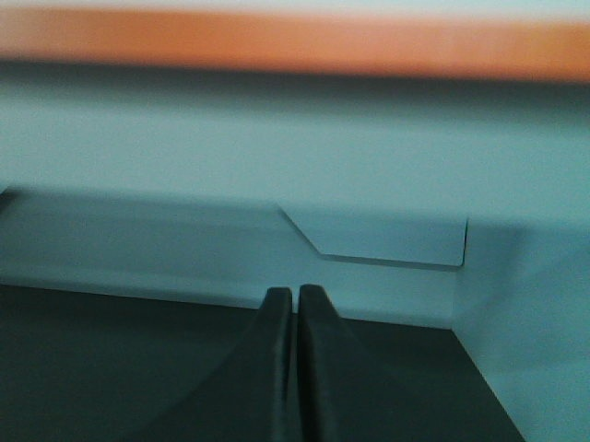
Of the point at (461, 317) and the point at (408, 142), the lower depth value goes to the point at (408, 142).
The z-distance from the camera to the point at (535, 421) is 52 cm.
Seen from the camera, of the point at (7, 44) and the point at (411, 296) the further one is the point at (411, 296).
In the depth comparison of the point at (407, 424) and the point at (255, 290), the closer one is the point at (407, 424).
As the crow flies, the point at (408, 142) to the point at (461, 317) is 69 cm.
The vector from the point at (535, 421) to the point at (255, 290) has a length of 53 cm.
